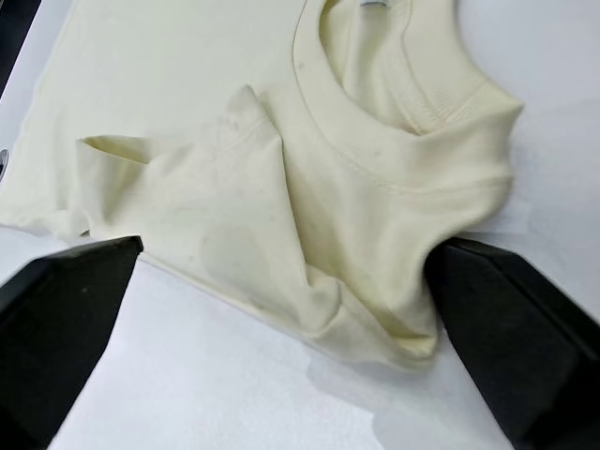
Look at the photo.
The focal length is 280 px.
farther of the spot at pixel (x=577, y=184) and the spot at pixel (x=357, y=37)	The spot at pixel (x=357, y=37).
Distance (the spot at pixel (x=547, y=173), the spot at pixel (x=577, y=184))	0.8 centimetres.
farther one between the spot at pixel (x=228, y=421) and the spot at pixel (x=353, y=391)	The spot at pixel (x=228, y=421).
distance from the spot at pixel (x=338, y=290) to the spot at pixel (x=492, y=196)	4.5 centimetres.
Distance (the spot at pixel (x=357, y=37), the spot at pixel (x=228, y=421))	16.1 centimetres.
